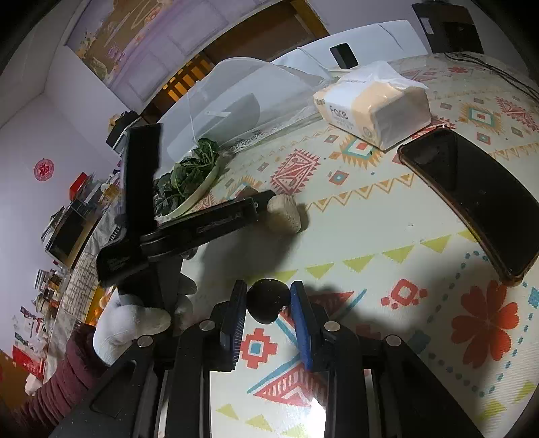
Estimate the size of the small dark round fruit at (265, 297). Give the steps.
Physical span ≈ 2.2 cm
Endpoints: (252, 285), (280, 311)
Apparent span = √((280 − 252)² + (311 − 285)²) = 38 px
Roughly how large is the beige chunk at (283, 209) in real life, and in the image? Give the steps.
Physical span ≈ 3.6 cm
Endpoints: (283, 194), (283, 233)
Apparent span = 233 − 194 = 39 px
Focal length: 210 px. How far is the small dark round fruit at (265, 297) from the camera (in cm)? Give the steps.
Depth = focal length × physical span ÷ apparent span = 210 × 2.2 ÷ 38 = 12.2 cm
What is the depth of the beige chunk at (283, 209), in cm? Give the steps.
Depth = focal length × physical span ÷ apparent span = 210 × 3.6 ÷ 39 = 19.4 cm
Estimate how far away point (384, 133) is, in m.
0.163
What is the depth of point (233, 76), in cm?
35.9
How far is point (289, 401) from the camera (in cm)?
10.2
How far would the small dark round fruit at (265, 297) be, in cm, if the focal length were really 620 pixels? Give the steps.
Depth = focal length × physical span ÷ apparent span = 620 × 2.2 ÷ 38 = 35.9 cm
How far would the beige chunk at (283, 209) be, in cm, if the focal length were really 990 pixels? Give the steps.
Depth = focal length × physical span ÷ apparent span = 990 × 3.6 ÷ 39 = 91.4 cm
